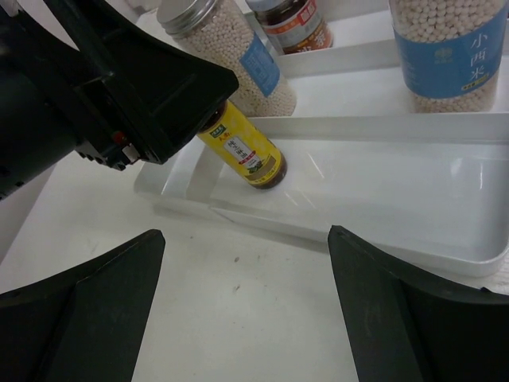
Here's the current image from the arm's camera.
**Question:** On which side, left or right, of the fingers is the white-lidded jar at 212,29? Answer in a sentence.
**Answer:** The white-lidded jar at 212,29 lies to the gripper's left.

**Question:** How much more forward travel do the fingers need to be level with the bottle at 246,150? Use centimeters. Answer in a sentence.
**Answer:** The approach-axis offset between the TCP and the bottle at 246,150 is 11 cm.

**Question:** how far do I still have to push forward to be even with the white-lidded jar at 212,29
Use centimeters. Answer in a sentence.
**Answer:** The along-axis distance from the fingertips to the white-lidded jar at 212,29 works out to 17 cm.

